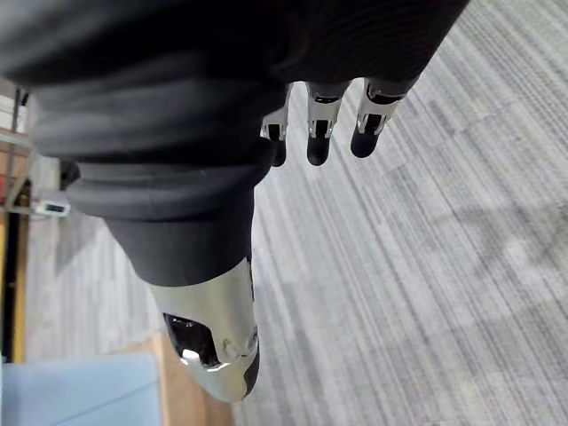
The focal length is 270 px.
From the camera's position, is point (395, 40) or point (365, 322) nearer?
point (395, 40)

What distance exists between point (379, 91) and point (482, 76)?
1.813ft

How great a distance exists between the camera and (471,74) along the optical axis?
50.8 centimetres

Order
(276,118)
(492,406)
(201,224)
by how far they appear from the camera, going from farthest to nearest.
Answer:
(492,406) > (276,118) > (201,224)

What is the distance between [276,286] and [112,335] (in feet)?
2.72

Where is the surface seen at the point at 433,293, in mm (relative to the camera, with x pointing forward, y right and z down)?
(484, 280, 126)

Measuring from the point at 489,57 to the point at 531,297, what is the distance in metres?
0.43

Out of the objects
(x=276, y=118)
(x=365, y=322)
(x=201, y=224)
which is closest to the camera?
(x=201, y=224)

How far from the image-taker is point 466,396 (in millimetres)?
433

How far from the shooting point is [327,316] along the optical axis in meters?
0.59

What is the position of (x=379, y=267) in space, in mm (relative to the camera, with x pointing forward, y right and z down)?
(544, 206, 90)

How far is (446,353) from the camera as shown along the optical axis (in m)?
0.46

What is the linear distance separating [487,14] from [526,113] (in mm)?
223

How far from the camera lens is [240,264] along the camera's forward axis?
62mm

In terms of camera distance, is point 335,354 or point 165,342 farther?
point 165,342

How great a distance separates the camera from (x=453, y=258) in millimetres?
476

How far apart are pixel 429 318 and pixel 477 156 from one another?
0.991 feet

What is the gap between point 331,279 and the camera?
599 mm

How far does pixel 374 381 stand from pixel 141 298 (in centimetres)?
85.2

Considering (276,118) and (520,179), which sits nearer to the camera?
(276,118)

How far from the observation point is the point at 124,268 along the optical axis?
111.1 cm

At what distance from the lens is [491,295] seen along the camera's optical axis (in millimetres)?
437

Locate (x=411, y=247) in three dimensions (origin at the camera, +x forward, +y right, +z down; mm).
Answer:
(517, 257, 46)
